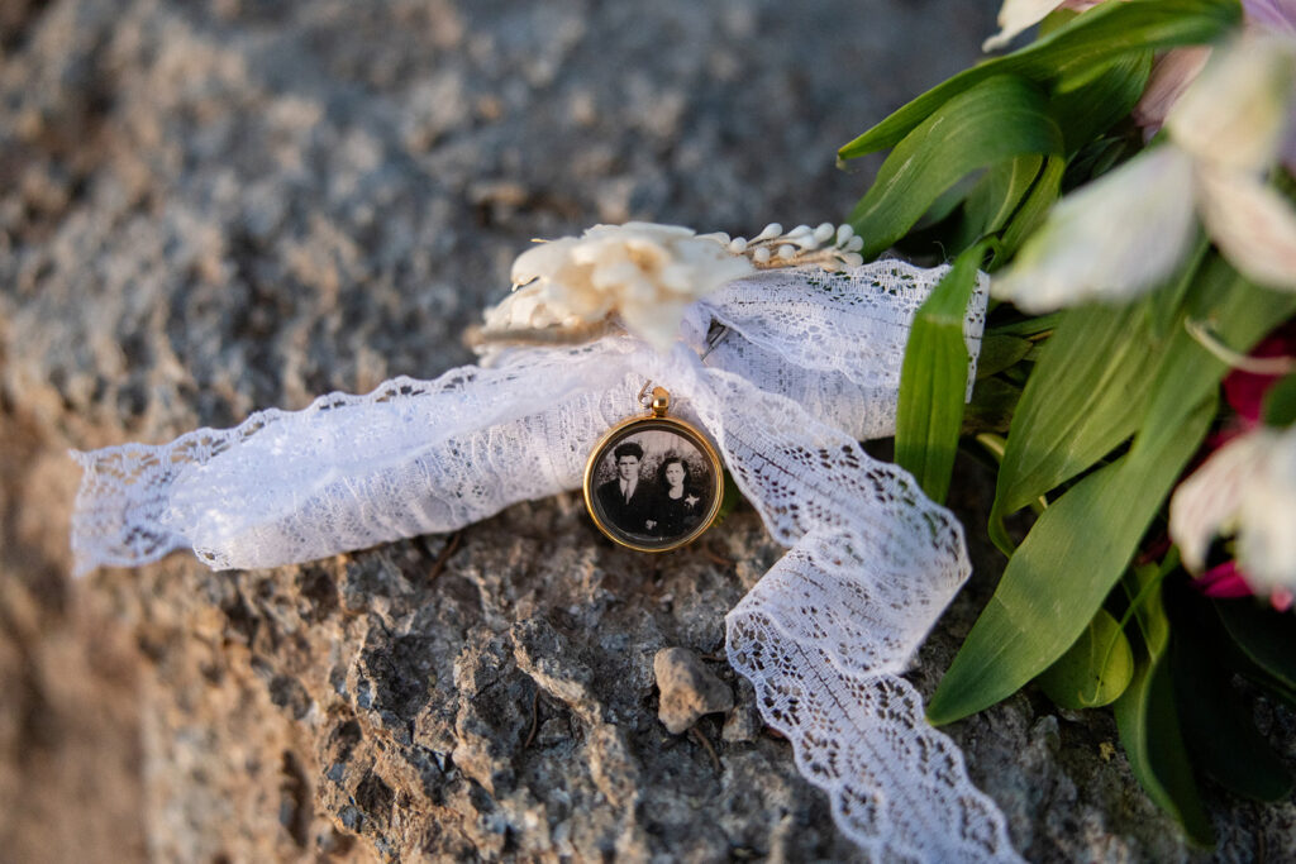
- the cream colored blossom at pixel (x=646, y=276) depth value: 19.5 centimeters.
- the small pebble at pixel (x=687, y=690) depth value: 20.9 centimeters.
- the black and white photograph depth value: 22.2 centimeters.
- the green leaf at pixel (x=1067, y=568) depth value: 19.7 centimeters.
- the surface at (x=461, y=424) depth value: 22.3 centimeters.
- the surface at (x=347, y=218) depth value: 30.1 centimeters.
